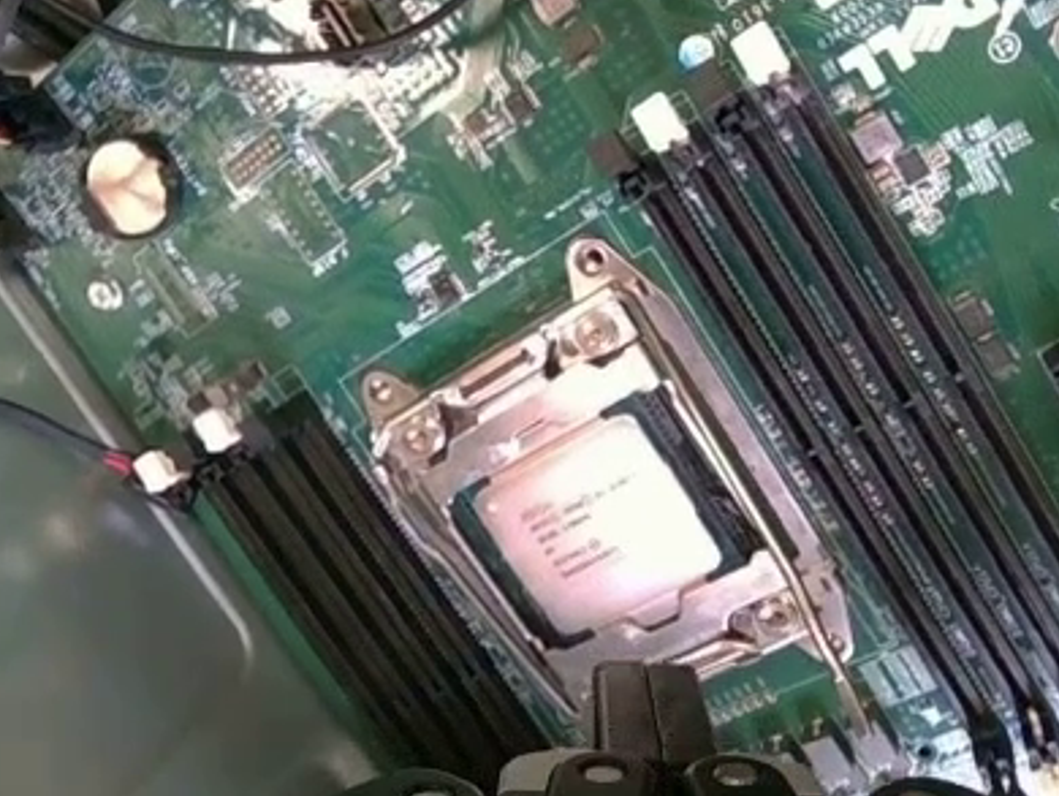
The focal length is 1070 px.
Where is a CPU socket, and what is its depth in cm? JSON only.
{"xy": [585, 482], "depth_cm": 22.1}
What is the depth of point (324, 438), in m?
0.239
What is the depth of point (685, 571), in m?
0.222
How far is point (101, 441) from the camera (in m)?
0.245
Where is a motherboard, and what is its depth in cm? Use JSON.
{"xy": [864, 297], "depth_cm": 19.7}
